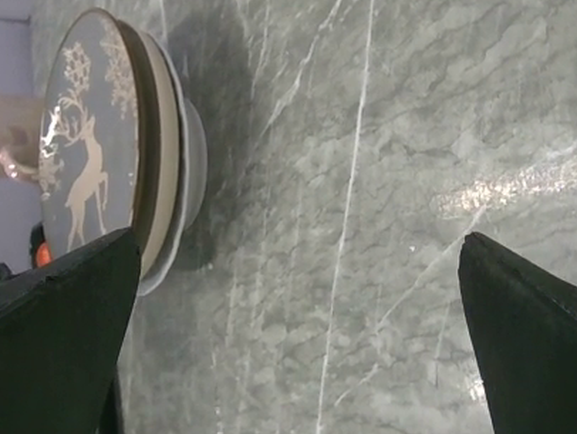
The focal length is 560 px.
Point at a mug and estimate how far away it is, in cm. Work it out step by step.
Pixel: (6, 120)
Edge pixels: (2, 177), (9, 96)
Span in the image = sqrt((9 - 2)^2 + (177 - 96)^2) = 81 px
Actual span: about 8.0 cm
Distance = focal length * actual span / span in the image = 560 * 8.0 / 81 = 55.3 cm
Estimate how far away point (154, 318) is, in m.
0.50
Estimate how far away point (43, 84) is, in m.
0.81
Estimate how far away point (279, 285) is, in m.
0.35
